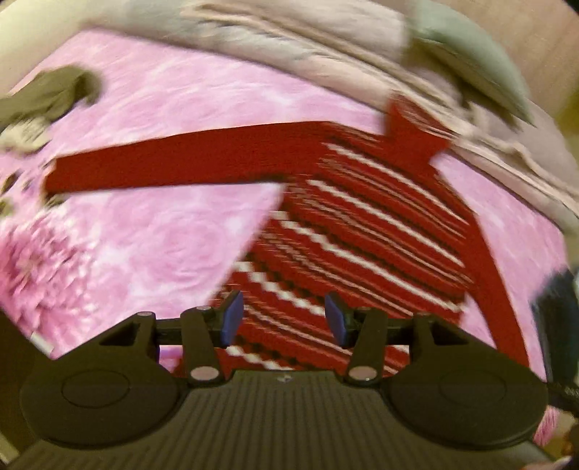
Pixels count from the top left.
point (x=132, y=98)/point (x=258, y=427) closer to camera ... point (x=258, y=427)
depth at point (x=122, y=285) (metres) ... 0.310
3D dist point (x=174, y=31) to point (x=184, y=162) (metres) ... 0.441
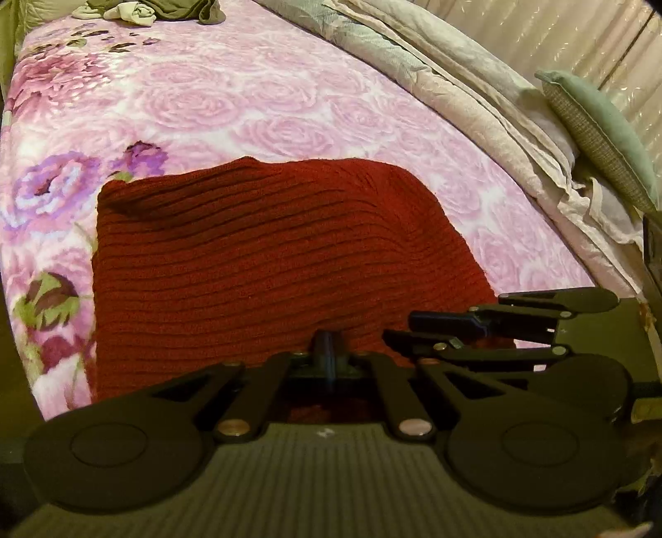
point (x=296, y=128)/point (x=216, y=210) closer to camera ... point (x=216, y=210)
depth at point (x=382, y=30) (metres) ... 0.565
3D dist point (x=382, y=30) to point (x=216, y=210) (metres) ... 0.697
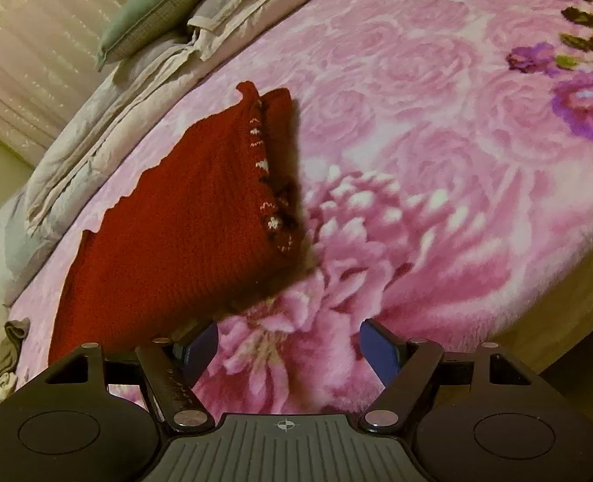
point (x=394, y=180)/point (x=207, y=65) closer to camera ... point (x=394, y=180)
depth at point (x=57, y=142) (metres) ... 0.737
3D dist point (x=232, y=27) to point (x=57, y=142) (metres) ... 0.609
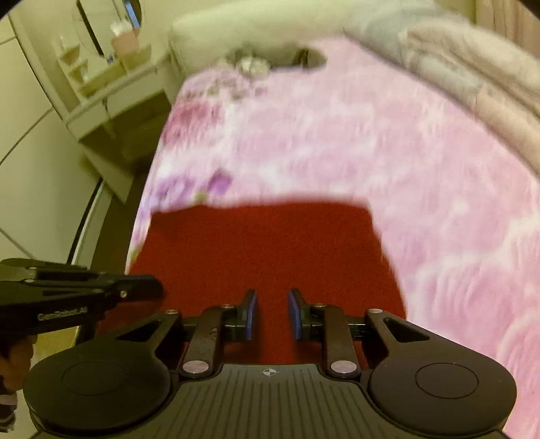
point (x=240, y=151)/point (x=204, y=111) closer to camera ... point (x=240, y=151)
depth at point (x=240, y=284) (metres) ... 0.190
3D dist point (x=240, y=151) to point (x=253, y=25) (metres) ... 0.865
